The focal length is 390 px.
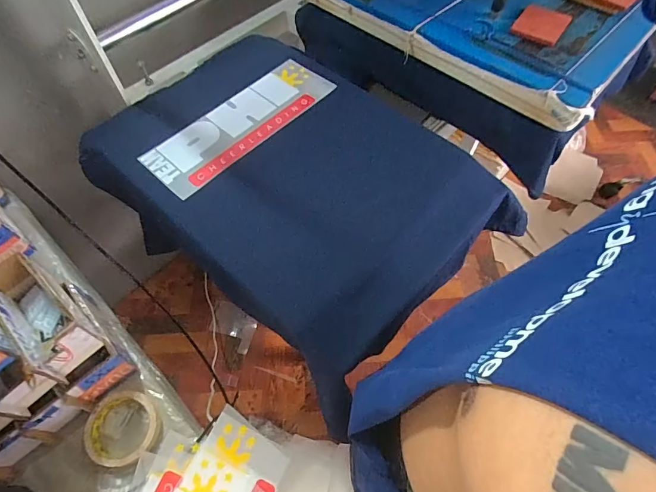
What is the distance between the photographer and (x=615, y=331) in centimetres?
16.9

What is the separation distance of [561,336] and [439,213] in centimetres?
41.8

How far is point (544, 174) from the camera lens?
73.7 cm

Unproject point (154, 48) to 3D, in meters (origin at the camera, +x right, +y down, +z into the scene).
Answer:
(-0.423, -0.481, 0.932)

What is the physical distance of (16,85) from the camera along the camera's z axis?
80.8 centimetres

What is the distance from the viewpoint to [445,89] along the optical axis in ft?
2.52

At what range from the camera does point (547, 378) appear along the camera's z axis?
0.17 metres

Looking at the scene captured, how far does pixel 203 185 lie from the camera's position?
0.59 metres

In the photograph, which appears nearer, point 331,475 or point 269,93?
point 269,93

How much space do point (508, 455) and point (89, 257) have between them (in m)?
1.45

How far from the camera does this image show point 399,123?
0.70 meters

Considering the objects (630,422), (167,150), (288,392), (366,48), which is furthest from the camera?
(288,392)

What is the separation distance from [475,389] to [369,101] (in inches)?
24.00

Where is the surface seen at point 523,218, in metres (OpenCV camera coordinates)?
(0.330, -0.046, 0.664)

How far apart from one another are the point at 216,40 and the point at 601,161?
1779mm

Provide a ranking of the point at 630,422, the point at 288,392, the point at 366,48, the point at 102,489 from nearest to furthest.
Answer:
the point at 630,422
the point at 102,489
the point at 366,48
the point at 288,392

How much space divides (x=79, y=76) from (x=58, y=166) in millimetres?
248

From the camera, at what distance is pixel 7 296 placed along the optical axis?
0.52 metres

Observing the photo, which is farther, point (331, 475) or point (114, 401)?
point (331, 475)

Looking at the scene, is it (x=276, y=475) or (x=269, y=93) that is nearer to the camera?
(x=276, y=475)

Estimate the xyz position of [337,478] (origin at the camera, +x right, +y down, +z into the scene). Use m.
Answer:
(0.020, 0.521, 0.855)

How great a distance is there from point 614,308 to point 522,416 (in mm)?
66

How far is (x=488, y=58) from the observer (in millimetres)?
679
